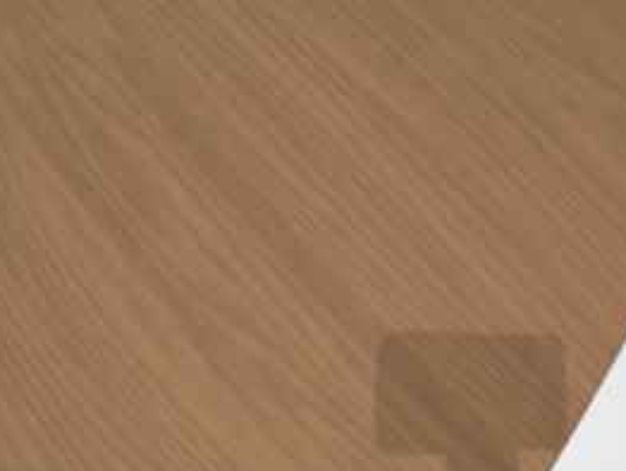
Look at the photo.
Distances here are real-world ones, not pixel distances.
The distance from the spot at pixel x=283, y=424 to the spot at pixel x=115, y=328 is 0.046 m.
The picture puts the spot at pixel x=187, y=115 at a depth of 0.150 m.
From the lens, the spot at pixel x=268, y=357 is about 0.124 m away.
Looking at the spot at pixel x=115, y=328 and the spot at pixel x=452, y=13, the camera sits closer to the spot at pixel x=115, y=328.
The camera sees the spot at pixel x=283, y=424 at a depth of 0.119 m.
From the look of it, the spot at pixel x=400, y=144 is 0.146 m from the camera.
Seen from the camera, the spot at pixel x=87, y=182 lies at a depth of 0.143 m.
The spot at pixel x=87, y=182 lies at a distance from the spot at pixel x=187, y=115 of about 0.032 m.
